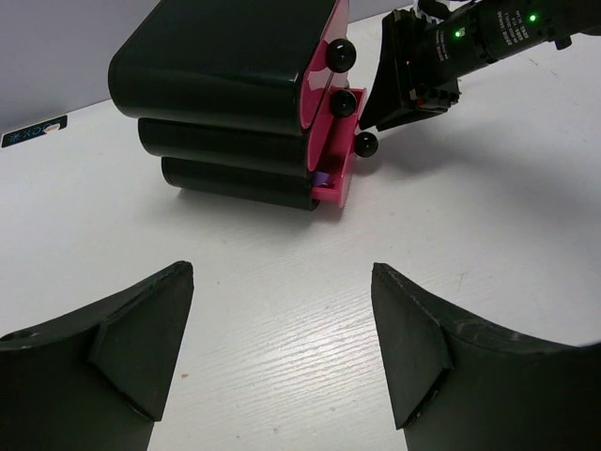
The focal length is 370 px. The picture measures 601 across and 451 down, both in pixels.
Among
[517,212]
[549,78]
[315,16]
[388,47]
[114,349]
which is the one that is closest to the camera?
[114,349]

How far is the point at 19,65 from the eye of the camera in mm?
560

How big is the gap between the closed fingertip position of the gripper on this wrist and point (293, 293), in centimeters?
25.3

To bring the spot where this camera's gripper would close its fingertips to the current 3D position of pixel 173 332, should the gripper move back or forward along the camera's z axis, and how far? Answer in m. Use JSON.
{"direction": "back", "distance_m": 0.022}

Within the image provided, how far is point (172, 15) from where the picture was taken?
380mm

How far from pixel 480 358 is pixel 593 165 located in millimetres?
493

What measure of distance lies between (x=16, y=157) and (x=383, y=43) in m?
0.589

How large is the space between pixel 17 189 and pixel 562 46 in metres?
0.694

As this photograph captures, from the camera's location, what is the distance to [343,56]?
344 millimetres

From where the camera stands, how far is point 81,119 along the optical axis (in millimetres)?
618

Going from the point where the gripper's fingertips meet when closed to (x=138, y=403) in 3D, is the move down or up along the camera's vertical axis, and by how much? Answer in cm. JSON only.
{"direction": "down", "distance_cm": 3.1}

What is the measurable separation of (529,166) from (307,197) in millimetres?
272

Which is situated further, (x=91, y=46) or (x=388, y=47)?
(x=91, y=46)

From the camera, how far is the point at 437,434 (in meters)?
0.082

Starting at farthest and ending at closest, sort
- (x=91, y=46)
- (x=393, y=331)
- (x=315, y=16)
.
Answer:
(x=91, y=46) > (x=315, y=16) > (x=393, y=331)

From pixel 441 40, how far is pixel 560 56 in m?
0.317

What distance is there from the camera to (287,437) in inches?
12.81

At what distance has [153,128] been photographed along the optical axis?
1.271ft

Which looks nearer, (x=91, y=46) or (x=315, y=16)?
(x=315, y=16)

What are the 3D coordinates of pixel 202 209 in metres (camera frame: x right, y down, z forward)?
(-0.118, -0.026, 0.476)

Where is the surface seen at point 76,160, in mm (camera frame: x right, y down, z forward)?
(-335, -107, 565)

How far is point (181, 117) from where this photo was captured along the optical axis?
1.157ft

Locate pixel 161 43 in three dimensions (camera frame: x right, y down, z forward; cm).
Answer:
(-12.8, -18.1, 35.6)

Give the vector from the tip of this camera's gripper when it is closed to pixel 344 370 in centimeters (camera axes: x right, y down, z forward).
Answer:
(5.3, 11.7, 19.9)

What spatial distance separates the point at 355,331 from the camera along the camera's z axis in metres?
0.366

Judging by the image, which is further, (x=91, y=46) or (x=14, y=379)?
(x=91, y=46)

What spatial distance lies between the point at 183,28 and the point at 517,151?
0.410m
